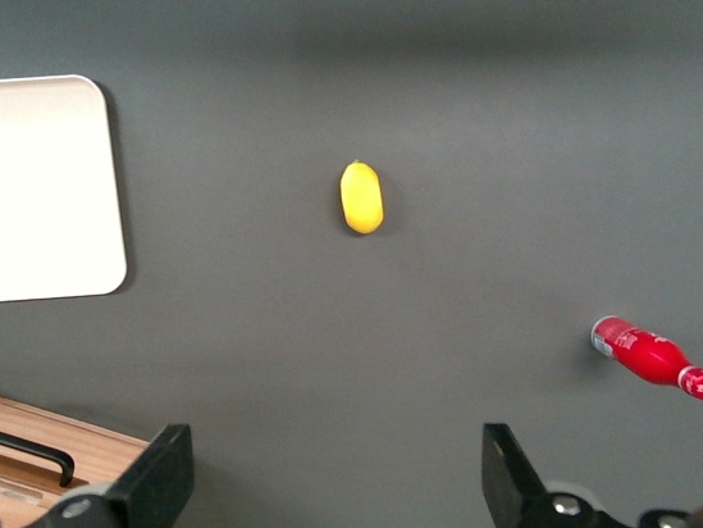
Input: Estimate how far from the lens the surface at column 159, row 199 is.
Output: 23.8 inches
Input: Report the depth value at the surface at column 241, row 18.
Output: 22.8 inches
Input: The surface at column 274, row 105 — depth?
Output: 23.3 inches
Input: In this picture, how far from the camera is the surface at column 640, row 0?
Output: 22.8 inches
